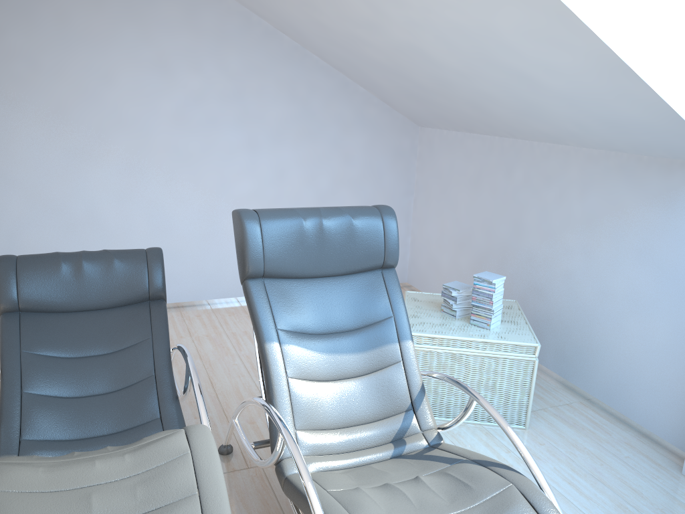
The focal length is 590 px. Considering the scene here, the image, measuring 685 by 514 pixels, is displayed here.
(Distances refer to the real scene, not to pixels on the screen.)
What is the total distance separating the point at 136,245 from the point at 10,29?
1690 millimetres

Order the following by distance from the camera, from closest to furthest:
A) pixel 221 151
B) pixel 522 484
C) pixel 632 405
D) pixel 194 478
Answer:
pixel 194 478, pixel 522 484, pixel 632 405, pixel 221 151

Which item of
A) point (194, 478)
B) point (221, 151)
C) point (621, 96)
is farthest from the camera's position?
point (221, 151)

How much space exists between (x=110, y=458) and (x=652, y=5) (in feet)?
8.30

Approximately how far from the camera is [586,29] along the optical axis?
226 cm

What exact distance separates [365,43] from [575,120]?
141cm

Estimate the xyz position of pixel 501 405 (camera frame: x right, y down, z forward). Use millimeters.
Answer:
(878, 819, 3279)

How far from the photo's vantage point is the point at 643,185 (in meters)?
3.20

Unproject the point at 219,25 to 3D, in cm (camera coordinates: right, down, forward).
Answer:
(-92, -173, 443)

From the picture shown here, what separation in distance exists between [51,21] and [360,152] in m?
2.51

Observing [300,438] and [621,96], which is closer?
[300,438]

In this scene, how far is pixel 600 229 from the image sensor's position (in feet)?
11.5

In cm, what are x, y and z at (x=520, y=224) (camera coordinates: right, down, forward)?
(124, -23, 414)

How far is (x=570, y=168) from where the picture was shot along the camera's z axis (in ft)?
12.1

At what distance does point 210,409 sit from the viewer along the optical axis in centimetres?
334

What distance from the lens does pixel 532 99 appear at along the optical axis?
3.24m

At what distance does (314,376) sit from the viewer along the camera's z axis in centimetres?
241

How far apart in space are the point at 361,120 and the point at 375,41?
1.41 m

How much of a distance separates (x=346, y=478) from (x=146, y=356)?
1.08 metres

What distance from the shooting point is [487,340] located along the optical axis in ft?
10.4

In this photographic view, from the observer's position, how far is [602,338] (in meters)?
3.53

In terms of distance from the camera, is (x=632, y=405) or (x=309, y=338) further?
(x=632, y=405)

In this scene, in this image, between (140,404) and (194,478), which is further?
(140,404)
